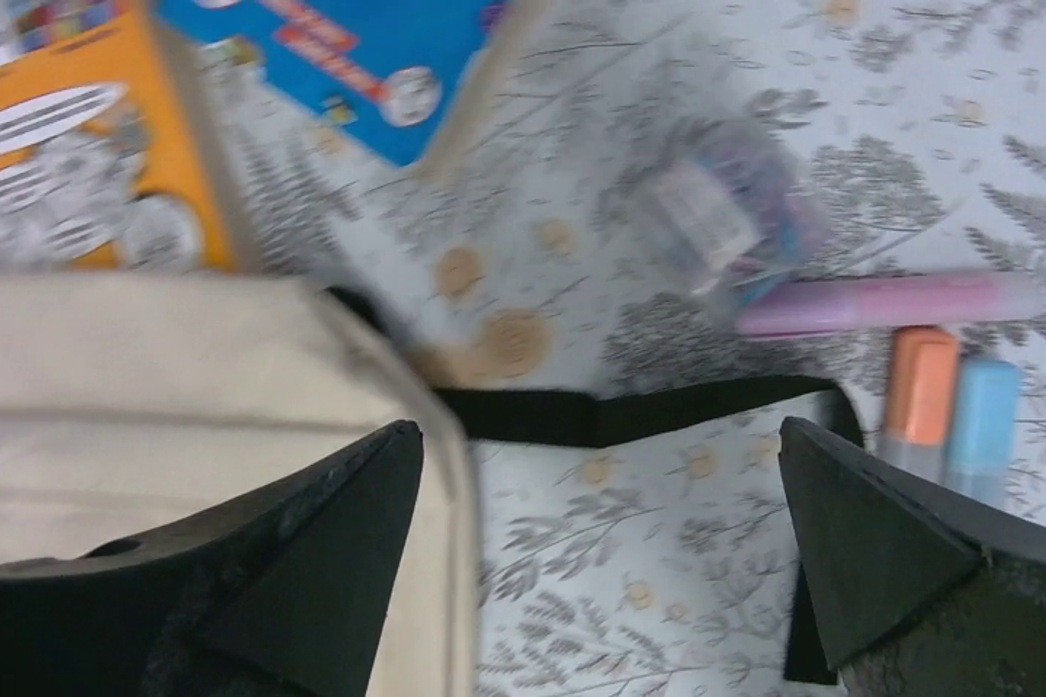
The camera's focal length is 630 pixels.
I'm curious how long the pink highlighter near (811, 308) is. (in metres) Just the number.
Answer: 0.116
Is the pink highlighter near (811, 308)'s width under 0.034 m?
Answer: yes
